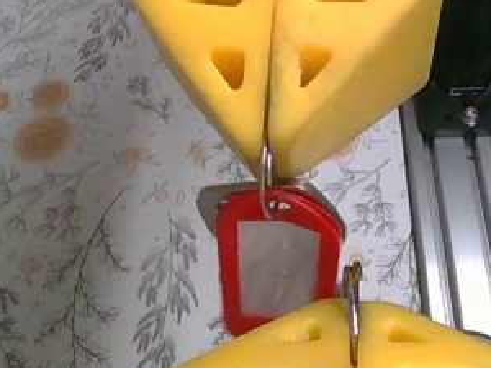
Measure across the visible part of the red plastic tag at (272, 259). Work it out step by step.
Physical span ≈ 2.0 cm
Opposite edges: (220, 264), (339, 254)
Span in the image = √((339 - 220)² + (264 - 254)²) = 119 px
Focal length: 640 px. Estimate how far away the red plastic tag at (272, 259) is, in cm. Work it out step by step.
Distance from the camera = focal length · physical span / span in the image = 640 · 2.0 / 119 = 10.8 cm
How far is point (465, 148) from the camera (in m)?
0.459
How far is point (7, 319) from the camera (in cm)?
36.9
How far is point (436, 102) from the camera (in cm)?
46.6
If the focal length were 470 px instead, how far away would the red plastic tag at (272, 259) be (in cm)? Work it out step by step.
Distance from the camera = focal length · physical span / span in the image = 470 · 2.0 / 119 = 7.9 cm
